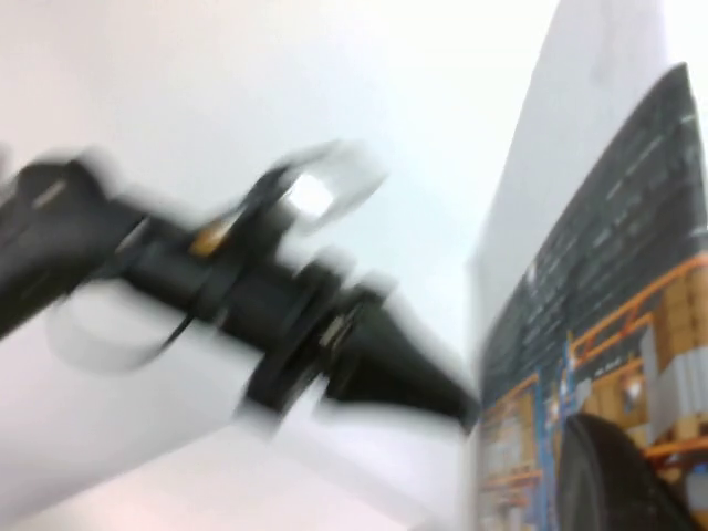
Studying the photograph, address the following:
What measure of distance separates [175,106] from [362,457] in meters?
0.53

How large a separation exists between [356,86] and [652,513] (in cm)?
64.5

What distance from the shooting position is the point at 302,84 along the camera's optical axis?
0.70m

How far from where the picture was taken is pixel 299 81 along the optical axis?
70.2 centimetres

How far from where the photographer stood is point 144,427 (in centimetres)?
98.3

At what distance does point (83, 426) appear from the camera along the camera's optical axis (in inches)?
38.76

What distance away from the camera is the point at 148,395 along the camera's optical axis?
0.97m

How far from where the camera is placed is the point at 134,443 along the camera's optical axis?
0.99 metres

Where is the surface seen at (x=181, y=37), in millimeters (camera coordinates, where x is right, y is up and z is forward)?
(-176, 256, 727)

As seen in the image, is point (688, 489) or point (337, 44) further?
point (337, 44)

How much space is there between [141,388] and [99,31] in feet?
1.60

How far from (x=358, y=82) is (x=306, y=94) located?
2.27 inches

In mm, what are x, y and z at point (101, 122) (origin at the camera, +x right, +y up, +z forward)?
(-281, 175, 777)

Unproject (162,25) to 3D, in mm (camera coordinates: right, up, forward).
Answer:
(-198, 268, 729)

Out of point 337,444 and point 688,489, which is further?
point 337,444

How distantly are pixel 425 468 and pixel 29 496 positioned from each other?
58.7 cm

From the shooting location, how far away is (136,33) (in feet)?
2.42

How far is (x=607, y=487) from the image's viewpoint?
3.43 inches

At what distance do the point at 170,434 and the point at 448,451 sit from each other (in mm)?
404

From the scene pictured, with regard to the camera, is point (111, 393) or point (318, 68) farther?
point (111, 393)

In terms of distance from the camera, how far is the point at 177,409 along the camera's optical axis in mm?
975

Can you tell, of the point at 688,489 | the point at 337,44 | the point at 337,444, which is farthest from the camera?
the point at 337,444

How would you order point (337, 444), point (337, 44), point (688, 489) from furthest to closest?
point (337, 444) → point (337, 44) → point (688, 489)
